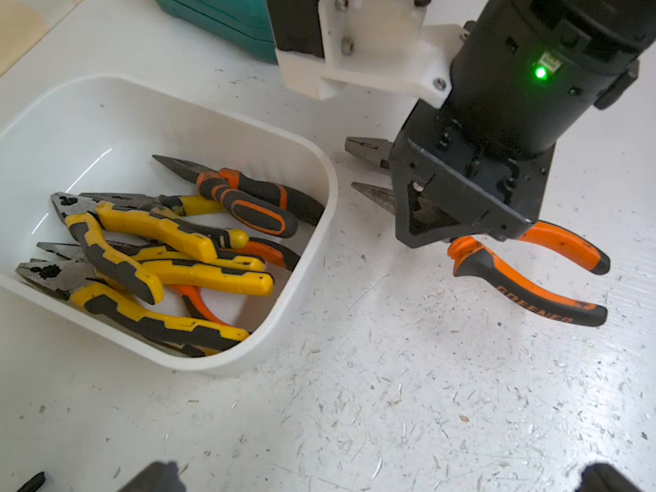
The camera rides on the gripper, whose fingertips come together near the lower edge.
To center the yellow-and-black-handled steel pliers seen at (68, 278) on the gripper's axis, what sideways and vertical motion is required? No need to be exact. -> You'd move 22 centimeters to the left and 6 centimeters down.
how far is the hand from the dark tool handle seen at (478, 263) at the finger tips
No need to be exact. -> I'd put it at 17 centimeters.
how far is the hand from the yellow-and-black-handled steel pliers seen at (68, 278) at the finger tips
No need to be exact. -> I'd put it at 29 centimeters.
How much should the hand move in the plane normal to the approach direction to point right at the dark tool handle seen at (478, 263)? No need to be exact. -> The sideways and vertical offset from the gripper's axis to the dark tool handle seen at (478, 263) is 6 centimeters to the right and 3 centimeters down.
